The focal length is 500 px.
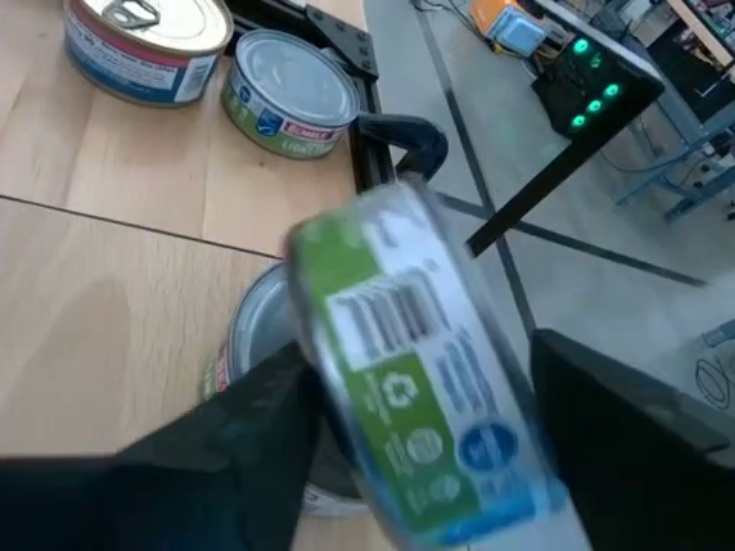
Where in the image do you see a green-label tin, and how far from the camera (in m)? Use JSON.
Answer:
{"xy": [411, 381], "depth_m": 0.087}

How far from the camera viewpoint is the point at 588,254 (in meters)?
2.234

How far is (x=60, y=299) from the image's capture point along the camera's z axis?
0.199m

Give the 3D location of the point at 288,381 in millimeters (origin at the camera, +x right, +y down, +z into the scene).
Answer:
(-13, 17, 81)

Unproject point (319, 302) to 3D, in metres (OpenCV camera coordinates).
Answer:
(-0.009, 0.005, 0.091)

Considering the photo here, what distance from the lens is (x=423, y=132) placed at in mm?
353

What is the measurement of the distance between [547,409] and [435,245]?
0.124 feet

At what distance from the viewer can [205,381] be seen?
7.81 inches

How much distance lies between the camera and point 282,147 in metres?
0.308

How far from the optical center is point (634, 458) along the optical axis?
2.66 inches

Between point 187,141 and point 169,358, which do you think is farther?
point 187,141

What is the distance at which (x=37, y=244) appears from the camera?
0.207 m

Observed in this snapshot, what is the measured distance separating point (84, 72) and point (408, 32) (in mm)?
2653

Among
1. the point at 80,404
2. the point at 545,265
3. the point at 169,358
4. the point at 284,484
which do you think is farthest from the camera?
the point at 545,265

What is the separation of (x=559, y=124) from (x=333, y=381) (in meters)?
3.097

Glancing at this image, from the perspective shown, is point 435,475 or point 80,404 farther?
point 80,404

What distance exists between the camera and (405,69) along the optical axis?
236.9cm

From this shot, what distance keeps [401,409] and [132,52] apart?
0.812ft
